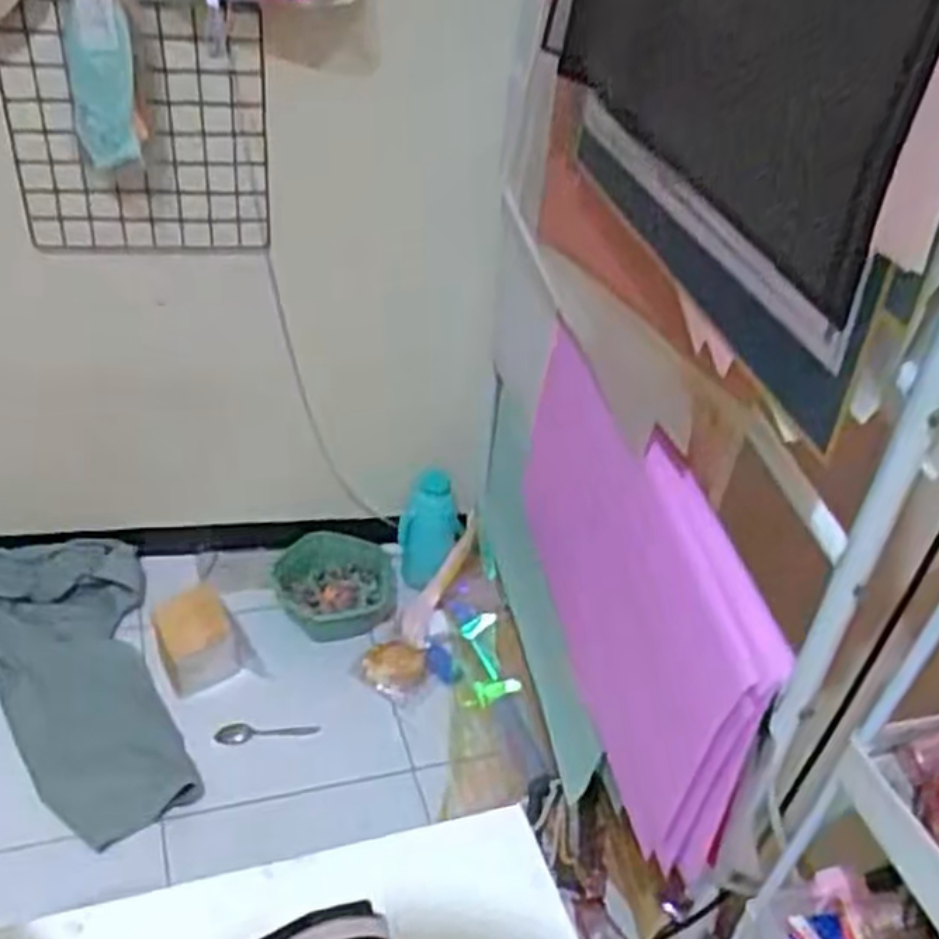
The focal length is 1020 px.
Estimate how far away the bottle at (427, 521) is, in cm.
189.4
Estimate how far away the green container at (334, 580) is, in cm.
191.9
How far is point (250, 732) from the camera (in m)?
1.702
